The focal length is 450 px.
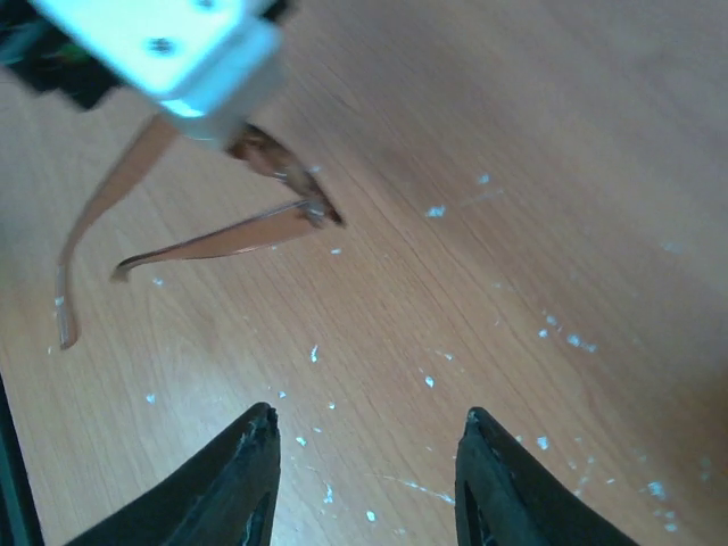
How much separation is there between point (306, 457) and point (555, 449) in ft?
0.455

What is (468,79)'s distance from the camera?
0.322 metres

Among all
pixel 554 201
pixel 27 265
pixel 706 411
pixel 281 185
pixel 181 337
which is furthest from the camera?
pixel 27 265

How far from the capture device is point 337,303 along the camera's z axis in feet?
0.940

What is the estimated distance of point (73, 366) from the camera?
310 millimetres

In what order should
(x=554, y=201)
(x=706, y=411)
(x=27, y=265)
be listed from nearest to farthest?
1. (x=706, y=411)
2. (x=554, y=201)
3. (x=27, y=265)

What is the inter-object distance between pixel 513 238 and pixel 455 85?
125 mm

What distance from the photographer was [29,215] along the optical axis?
0.364 m

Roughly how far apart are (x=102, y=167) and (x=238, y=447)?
37.1cm

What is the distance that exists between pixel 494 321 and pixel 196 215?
22.4 cm

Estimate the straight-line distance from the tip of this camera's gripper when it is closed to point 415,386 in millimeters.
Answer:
171

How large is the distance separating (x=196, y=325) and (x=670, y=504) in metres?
0.289

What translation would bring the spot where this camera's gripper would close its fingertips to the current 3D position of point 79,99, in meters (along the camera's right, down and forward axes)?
(-0.107, -0.096, 0.068)

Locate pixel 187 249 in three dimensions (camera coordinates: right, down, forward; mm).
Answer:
(-128, -15, 323)

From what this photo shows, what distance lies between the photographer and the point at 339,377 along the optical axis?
271mm

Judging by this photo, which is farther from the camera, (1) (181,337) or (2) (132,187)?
(2) (132,187)

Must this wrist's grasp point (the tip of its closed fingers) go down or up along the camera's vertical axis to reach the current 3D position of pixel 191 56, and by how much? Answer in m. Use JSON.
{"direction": "up", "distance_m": 0.096}

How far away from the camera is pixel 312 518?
24.8 centimetres

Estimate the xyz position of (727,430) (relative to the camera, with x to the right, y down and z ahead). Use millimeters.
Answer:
(184, 81, 223)

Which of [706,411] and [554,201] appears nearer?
[706,411]

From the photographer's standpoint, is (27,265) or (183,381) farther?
(27,265)

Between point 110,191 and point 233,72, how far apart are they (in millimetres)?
273

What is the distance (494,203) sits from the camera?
287 millimetres

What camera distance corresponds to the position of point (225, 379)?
0.285 meters

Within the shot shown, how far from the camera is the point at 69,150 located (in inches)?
14.91

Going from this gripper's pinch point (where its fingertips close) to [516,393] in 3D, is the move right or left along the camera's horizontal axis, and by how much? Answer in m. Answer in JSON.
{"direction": "right", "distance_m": 0.084}

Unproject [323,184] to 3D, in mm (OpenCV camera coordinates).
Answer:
(-28, -61, 317)
